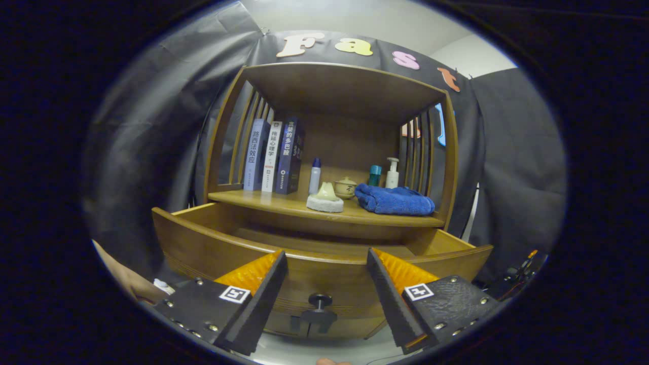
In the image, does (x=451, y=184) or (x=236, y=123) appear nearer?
(x=451, y=184)

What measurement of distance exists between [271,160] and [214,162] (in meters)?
0.197

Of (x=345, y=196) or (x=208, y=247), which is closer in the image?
(x=208, y=247)

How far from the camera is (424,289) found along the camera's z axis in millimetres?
62

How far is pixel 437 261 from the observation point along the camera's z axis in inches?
6.02

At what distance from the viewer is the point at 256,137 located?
45.0 cm

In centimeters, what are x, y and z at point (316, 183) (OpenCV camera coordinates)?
(-3.8, -2.4, 55.8)

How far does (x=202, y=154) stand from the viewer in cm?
57.9

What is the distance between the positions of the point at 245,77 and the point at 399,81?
404 mm

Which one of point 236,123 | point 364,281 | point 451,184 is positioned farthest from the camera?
point 236,123

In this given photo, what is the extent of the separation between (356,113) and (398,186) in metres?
0.360

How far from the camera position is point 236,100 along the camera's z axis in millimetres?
309

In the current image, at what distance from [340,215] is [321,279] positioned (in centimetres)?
16.5

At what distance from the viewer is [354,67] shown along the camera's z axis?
11.17 inches

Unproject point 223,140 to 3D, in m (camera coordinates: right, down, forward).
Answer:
(-0.243, -0.130, 0.315)

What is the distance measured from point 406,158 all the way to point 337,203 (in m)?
0.391

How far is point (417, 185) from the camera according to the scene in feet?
1.511

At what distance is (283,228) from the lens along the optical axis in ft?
1.553

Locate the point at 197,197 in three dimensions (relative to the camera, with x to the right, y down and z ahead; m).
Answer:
(-0.605, 0.043, 0.594)

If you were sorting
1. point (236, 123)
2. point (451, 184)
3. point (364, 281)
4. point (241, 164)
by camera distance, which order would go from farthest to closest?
point (236, 123), point (241, 164), point (451, 184), point (364, 281)

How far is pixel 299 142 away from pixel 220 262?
491mm

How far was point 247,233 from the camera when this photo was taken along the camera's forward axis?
1.302ft
